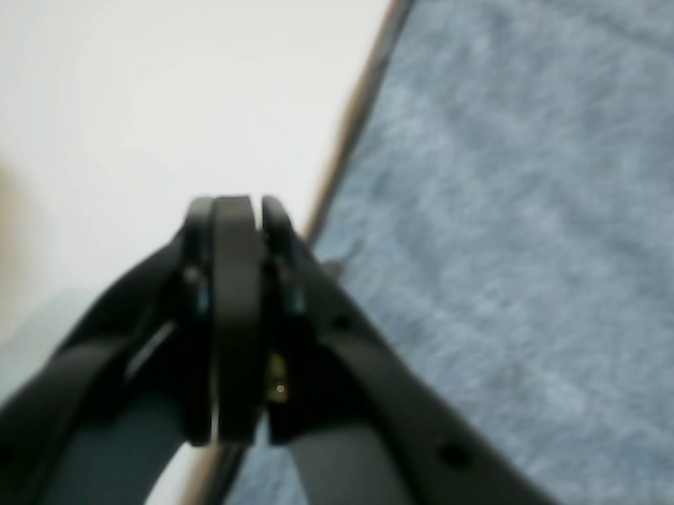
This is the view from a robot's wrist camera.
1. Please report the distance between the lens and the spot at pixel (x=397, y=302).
21.3 centimetres
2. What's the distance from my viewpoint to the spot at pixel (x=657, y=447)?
22.7 centimetres
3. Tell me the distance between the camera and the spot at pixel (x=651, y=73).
24.2 centimetres
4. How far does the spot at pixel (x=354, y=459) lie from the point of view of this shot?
7.7 centimetres
